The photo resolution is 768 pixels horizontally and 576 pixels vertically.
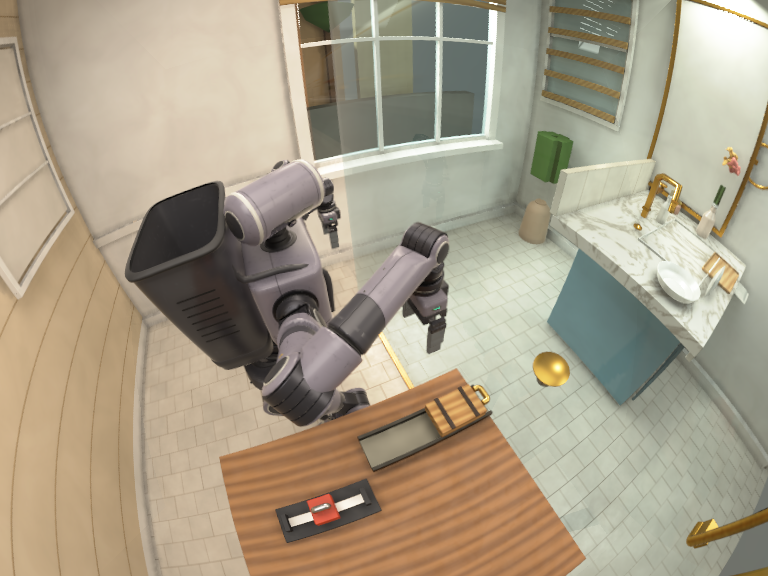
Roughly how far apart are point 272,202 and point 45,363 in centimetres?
136.3

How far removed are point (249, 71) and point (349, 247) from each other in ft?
4.857

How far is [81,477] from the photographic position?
77.6cm

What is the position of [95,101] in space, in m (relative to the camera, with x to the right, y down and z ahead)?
(-1.581, -1.022, 1.048)

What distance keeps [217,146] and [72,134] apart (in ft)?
3.136

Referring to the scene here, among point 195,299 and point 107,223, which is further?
point 107,223

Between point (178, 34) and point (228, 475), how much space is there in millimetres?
1975

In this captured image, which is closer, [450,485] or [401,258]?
[401,258]

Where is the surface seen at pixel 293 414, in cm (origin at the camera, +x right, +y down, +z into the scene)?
(-11.8, 16.5, 38.9)

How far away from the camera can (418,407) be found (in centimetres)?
82.1

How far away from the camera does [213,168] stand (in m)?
1.670

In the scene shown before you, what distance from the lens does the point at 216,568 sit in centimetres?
95.7

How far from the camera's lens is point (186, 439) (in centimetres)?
144.7

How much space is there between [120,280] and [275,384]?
7.281 feet

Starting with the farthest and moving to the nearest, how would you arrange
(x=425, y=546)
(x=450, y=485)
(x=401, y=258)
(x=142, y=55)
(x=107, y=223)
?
1. (x=107, y=223)
2. (x=142, y=55)
3. (x=450, y=485)
4. (x=425, y=546)
5. (x=401, y=258)

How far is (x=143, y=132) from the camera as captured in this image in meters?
1.320

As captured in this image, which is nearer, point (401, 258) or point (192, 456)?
point (401, 258)

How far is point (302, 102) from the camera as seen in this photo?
1603mm

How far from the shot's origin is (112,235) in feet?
5.057

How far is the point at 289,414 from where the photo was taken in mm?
391

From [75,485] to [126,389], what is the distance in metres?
0.837

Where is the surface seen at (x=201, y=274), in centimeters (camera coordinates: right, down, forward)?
(-37.2, -2.8, 58.7)

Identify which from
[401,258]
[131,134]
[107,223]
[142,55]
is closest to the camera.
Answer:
[401,258]
